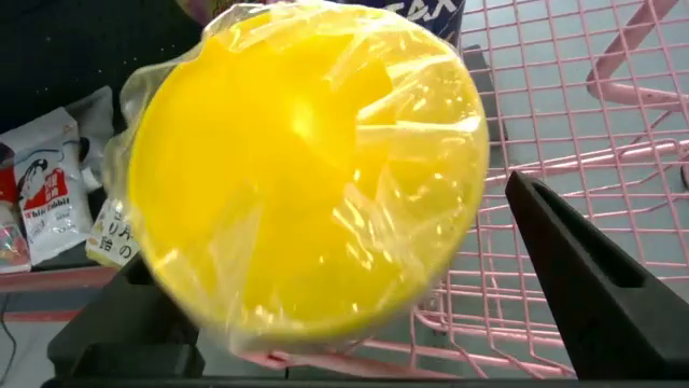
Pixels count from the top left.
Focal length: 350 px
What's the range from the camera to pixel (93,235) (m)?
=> 0.492 m
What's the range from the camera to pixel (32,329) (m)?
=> 1.191 m
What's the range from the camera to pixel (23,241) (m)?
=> 0.562 m
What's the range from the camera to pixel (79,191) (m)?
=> 0.523 m
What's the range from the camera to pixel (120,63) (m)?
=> 0.537 m
